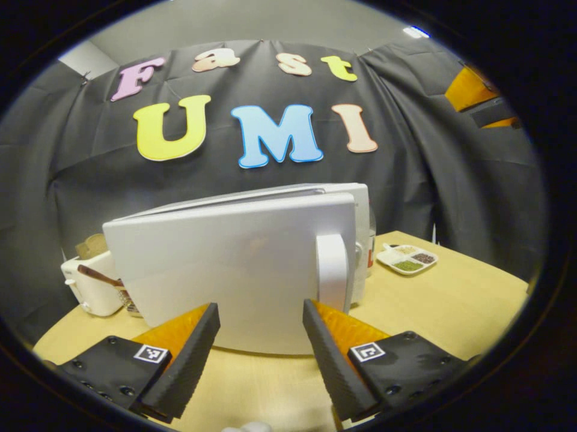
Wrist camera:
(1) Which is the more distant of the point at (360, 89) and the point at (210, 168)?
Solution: point at (360, 89)
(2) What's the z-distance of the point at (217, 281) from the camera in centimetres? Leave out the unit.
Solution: 19
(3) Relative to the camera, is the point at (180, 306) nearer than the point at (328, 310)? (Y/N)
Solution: N
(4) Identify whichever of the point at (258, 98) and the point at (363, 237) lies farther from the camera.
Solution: point at (258, 98)
